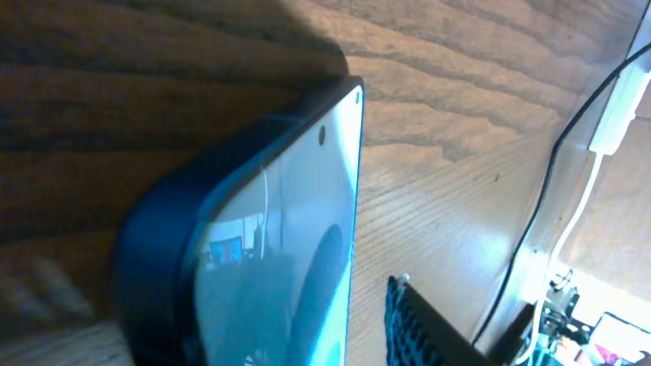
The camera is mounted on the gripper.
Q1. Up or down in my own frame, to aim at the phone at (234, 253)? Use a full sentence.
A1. Judging by the wrist camera, the tool tip reaches alignment with the phone at (234, 253) by moving up.

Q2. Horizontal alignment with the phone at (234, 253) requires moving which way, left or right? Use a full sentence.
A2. Relative to the end effector, the phone at (234, 253) falls on the left.

